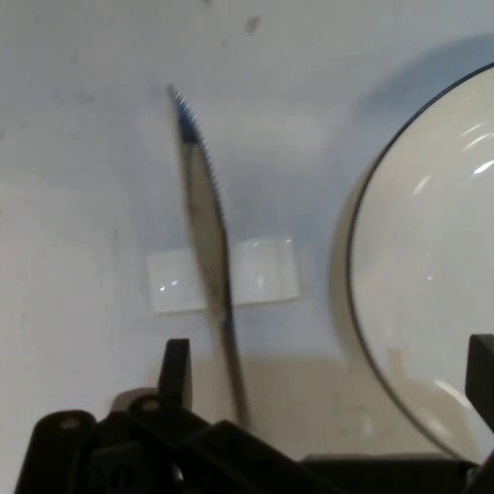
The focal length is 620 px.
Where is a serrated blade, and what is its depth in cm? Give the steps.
Pixel: (206, 223)
Edges: (197, 259), (227, 253)
Span in the image = √((227 − 197)² + (259 − 253)²) = 31 px
Physical span ≈ 1.6 cm
Distance = focal length × physical span ÷ span in the image = 620 × 1.6 ÷ 31 = 32.0 cm
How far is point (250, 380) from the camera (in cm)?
30.4
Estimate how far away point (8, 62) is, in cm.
34.7
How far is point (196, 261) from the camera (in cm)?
31.3
